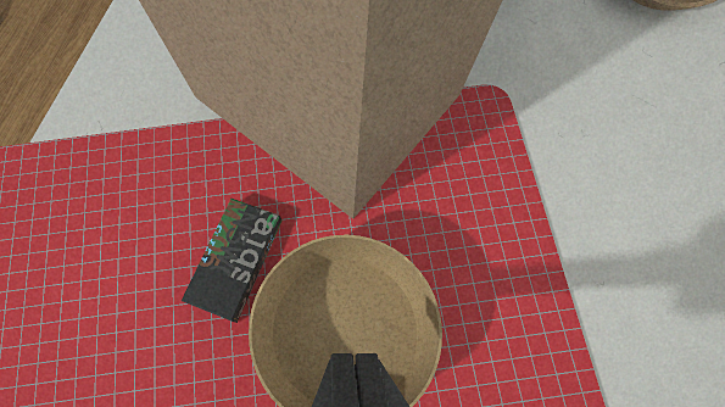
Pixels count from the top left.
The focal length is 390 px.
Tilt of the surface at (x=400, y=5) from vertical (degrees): 0
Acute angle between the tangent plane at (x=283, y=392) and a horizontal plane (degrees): 81
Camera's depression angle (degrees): 69
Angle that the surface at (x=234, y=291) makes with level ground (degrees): 0
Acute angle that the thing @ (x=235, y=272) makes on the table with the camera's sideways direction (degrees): 70
